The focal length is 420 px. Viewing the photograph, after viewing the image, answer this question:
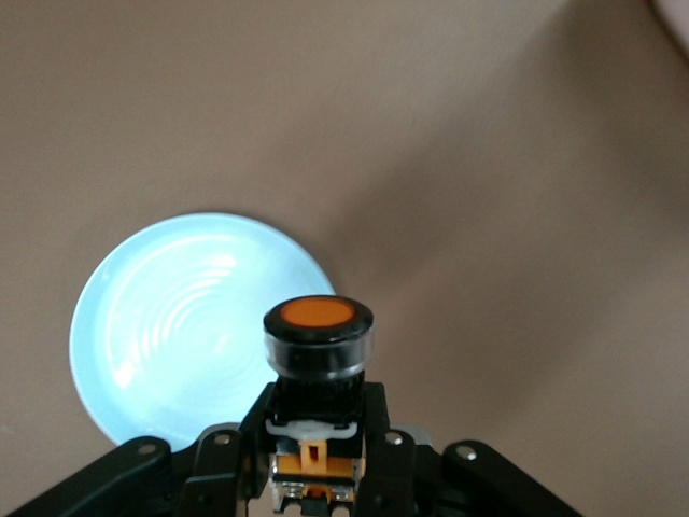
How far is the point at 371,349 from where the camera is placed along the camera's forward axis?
13.5cm

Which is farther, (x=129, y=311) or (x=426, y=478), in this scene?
(x=129, y=311)

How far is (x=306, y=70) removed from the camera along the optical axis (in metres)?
0.304

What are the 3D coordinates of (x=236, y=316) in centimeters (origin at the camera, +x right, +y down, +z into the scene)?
(-8.2, 3.9, 30.5)

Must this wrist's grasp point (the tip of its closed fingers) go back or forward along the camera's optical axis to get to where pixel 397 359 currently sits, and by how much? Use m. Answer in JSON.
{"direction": "forward", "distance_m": 0.168}

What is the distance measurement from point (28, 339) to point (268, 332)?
0.850ft

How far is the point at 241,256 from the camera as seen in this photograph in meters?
0.300

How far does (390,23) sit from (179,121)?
171 mm

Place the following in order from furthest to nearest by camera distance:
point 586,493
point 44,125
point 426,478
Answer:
point 586,493 → point 44,125 → point 426,478

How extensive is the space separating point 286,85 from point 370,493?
283 mm

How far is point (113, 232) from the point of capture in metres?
0.293

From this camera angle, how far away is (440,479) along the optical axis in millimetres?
107

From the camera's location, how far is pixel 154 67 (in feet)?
0.947

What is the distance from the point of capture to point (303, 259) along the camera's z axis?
30.0 cm

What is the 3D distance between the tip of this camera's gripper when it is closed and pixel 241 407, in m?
0.168

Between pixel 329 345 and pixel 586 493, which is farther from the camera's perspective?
pixel 586 493

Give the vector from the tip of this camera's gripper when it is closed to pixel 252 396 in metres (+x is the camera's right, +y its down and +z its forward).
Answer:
(-0.061, 0.038, 0.147)

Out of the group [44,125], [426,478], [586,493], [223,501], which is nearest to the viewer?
[223,501]

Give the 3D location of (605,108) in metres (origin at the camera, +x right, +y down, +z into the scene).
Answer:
(0.213, -0.128, 0.341)

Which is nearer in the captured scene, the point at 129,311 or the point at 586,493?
the point at 129,311

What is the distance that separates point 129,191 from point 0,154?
3.31 inches

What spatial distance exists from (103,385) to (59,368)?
38mm

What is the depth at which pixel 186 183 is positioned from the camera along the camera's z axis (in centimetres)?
29.8

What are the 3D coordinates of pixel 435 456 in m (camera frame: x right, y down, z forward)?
(0.025, 0.054, 0.117)

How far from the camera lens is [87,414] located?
300 mm

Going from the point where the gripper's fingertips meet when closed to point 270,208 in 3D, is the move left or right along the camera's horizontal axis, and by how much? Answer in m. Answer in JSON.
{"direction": "left", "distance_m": 0.047}

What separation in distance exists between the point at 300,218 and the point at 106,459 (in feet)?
0.736
